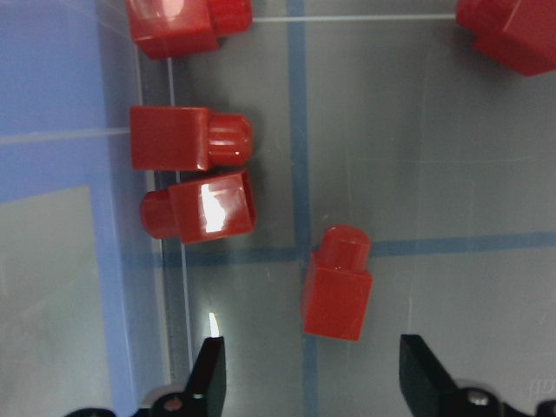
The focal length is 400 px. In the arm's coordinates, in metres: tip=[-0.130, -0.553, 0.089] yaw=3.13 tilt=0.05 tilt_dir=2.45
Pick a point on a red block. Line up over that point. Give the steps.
Red block: at (337, 282)
Spot straight below the gripper: (299, 299)
Offset right in the picture ≈ 0.019 m
Offset up in the picture ≈ 0.012 m
Picture right, in the arm's axes = (cos(yaw), sin(yaw)) = (cos(3.13), sin(3.13)) = (-1.000, 0.012)
Picture up, in the arm's axes = (-sin(yaw), cos(yaw)) = (-0.012, -1.000)
Move = offset right × picture right + offset up × picture up = 0.019 × (-1.000, 0.012) + 0.012 × (-0.012, -1.000) = (-0.019, -0.012) m
New position = tip + move = (-0.130, -0.553) + (-0.019, -0.012) = (-0.149, -0.565) m
Distance to move = √((-0.019)² + (-0.012)²) = 0.022 m
Lined up before moving (within 0.02 m)? 0.022 ≥ 0.02, so no
